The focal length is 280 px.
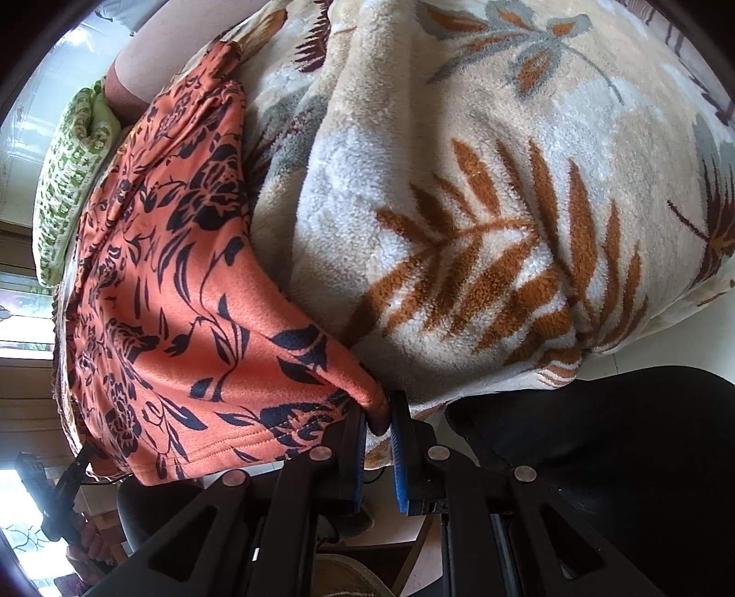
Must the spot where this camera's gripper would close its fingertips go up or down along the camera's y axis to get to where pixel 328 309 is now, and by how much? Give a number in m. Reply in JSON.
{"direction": "up", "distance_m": 0.042}

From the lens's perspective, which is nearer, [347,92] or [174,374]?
[347,92]

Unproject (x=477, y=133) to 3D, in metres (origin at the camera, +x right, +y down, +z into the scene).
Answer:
(0.048, -0.088, 0.104)

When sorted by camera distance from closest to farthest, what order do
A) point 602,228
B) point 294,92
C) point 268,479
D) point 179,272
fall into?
point 268,479
point 602,228
point 179,272
point 294,92

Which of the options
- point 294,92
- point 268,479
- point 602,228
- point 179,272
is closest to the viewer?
point 268,479

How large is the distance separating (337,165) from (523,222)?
7.9 cm

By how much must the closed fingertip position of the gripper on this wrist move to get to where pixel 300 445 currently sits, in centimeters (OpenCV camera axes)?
(-4.0, 3.0, 1.0)

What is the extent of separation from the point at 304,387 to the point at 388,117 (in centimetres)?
12.8

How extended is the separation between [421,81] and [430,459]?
0.178 meters

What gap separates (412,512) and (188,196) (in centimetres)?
21.0

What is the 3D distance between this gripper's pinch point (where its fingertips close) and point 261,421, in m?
0.063

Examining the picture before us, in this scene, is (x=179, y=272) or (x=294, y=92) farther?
(x=294, y=92)

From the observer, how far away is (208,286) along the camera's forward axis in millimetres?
114

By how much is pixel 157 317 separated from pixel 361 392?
167 mm

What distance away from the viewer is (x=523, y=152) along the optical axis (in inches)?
4.00

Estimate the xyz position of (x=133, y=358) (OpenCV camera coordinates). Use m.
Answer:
(-0.162, 0.025, 0.139)

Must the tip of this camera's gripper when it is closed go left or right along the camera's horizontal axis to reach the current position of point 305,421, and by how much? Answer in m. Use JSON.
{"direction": "left", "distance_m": 0.035}

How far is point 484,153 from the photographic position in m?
0.103

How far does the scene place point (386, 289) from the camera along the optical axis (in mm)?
110

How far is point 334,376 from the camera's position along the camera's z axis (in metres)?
0.110

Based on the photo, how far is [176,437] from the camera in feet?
0.558

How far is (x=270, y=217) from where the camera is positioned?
127mm

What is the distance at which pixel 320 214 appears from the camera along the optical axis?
109 millimetres

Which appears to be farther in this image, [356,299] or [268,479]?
[356,299]

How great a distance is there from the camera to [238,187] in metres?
0.145

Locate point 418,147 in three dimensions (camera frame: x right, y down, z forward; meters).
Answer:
(0.021, -0.082, 0.114)

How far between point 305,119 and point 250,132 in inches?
2.64
